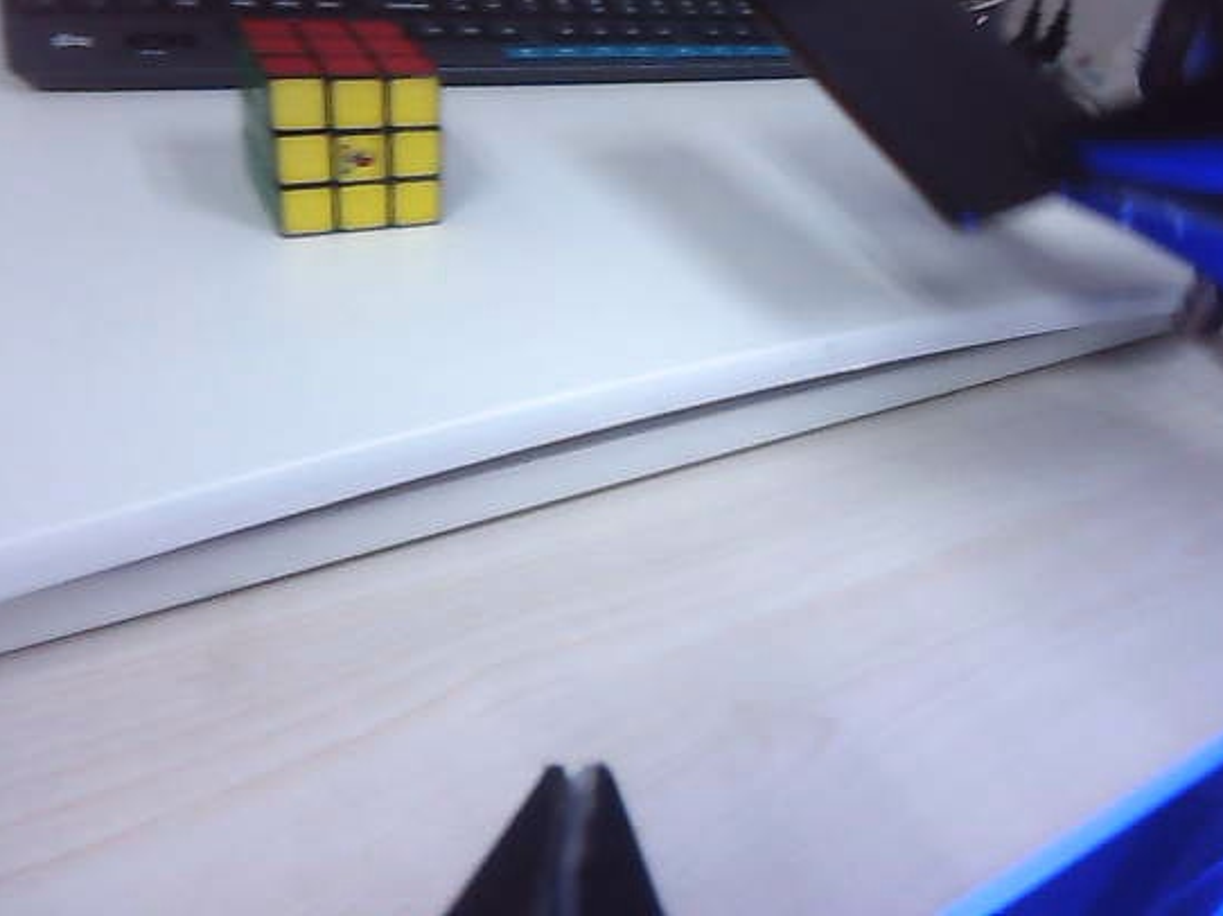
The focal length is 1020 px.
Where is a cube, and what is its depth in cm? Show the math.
Location: (344, 98)
Edge pixels: (338, 21), (347, 229)
Span in the image = √((347 - 338)² + (229 - 21)²) = 208 px
Real span ≈ 7.4 cm
Depth = focal length × real span / span in the image = 1020 × 7.4 / 208 = 36.3 cm
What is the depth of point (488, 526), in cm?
32.4
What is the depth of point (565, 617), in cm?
29.8
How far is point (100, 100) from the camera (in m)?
0.427
